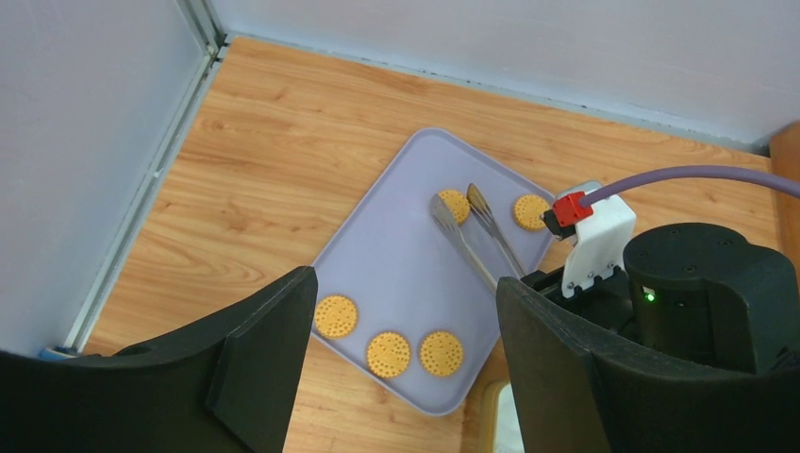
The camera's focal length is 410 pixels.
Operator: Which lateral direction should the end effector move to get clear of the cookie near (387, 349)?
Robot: Right
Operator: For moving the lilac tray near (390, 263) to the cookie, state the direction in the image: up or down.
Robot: Down
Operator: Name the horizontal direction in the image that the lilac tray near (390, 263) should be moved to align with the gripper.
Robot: Right
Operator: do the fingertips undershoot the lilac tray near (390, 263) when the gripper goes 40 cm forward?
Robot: No
